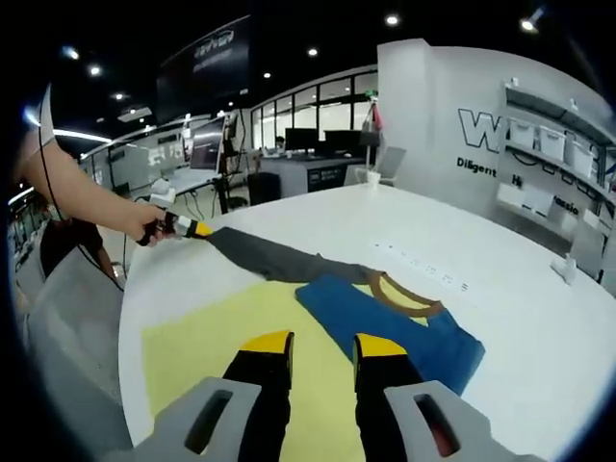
Operator: Estimate, in the real 3D scene, the distance from the yellow template at x=217, y=339 to the small white cup at x=372, y=176. Use a full sentence.
Robot: The segment joining the yellow template at x=217, y=339 and the small white cup at x=372, y=176 has a length of 36.0 inches.
Operator: Quick one: point x=244, y=219 nearer the lens than the brown collar at x=401, y=295? (Y/N)
Robot: N
Operator: Which has more distance from the camera: the yellow template at x=217, y=339 or the small white cup at x=372, y=176? Use a full sentence.
Robot: From the camera's viewpoint, the farther of the small white cup at x=372, y=176 and the yellow template at x=217, y=339 is the small white cup.
Operator: For this image, determine the depth of point x=308, y=110. Use a full sentence.
Robot: Relative to the camera, point x=308, y=110 sits at a depth of 163.0 inches.
Operator: Say the depth of point x=248, y=158. Use a full sentence.
Robot: Along the camera's viewing axis, point x=248, y=158 is 184.2 inches out.
